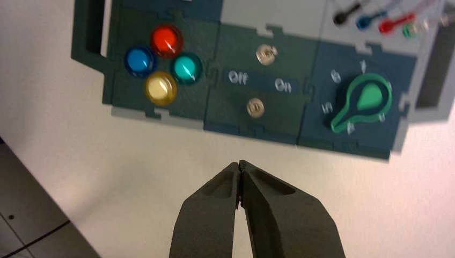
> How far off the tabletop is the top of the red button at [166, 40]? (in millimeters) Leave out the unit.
94
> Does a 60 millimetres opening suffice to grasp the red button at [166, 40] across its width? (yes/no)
yes
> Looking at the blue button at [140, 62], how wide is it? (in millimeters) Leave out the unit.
29
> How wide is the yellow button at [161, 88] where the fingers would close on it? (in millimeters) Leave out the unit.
32
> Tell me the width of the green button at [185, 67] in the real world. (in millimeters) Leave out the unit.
21
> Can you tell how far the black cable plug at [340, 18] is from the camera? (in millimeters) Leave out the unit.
219
